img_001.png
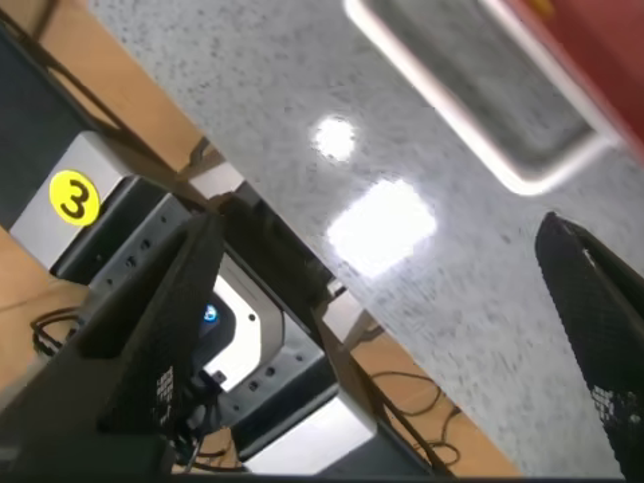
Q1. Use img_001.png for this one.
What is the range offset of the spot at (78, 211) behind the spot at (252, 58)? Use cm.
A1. My estimate is 10.9 centimeters.

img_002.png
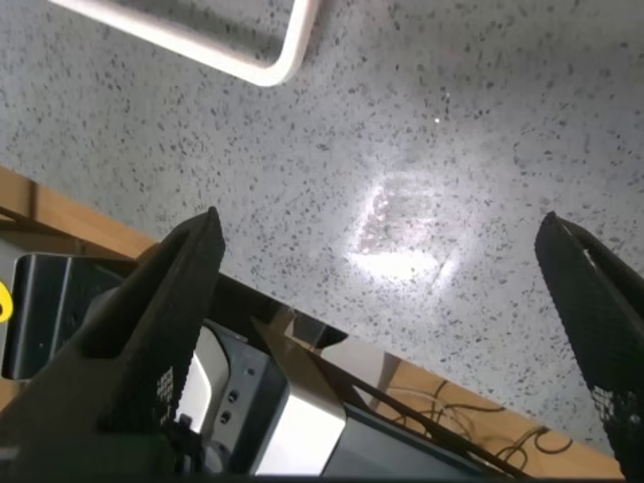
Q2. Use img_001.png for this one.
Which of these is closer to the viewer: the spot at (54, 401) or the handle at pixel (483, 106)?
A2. That's the spot at (54, 401).

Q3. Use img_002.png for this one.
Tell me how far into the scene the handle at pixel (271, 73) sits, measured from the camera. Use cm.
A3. Depth: 20.6 centimeters.

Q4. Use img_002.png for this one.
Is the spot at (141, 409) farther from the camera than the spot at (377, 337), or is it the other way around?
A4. Looks like the spot at (377, 337).

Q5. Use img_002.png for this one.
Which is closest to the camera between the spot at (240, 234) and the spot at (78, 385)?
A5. That would be the spot at (78, 385).

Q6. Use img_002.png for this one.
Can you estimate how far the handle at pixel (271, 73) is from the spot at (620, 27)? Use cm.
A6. Straight line: 15.9 centimeters.

